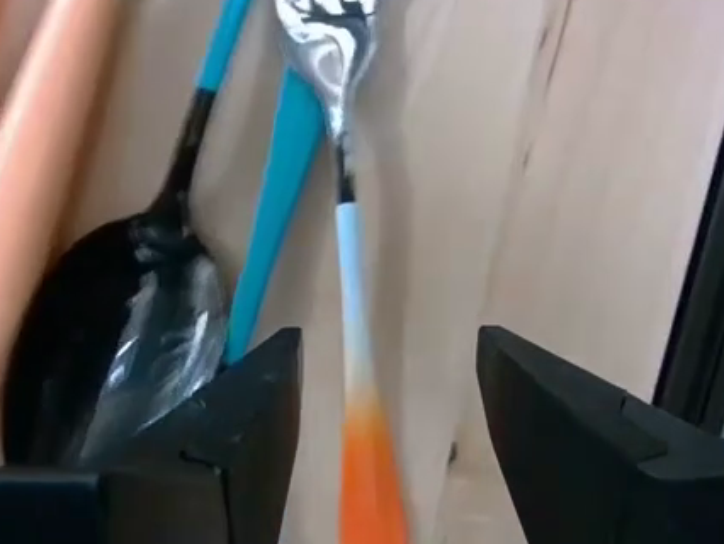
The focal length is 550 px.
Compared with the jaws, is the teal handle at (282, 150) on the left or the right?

Left.

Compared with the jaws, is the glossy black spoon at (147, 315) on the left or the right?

Left.

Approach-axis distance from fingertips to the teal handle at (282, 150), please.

0.030 metres.

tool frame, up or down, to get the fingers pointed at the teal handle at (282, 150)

Up.

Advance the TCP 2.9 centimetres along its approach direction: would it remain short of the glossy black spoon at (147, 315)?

No.

